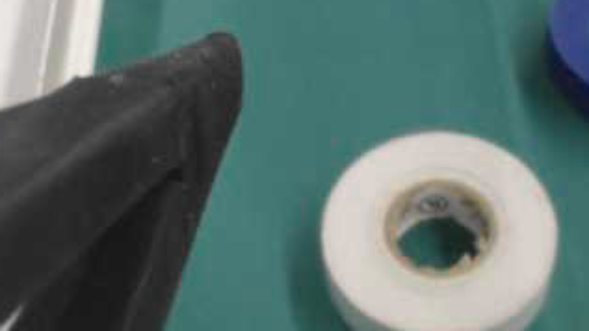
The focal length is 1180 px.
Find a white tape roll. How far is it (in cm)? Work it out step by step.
Position in the image: (456, 315)
Endpoints: (322, 248), (556, 248)
Size in pixels = 556 - 322 = 234 px
Real size ≈ 7.4 cm
Depth = focal length * real size / size in pixels = 1180 * 7.4 / 234 = 37.3 cm
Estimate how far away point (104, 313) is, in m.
0.131
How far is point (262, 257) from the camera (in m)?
0.388
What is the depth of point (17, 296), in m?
0.100
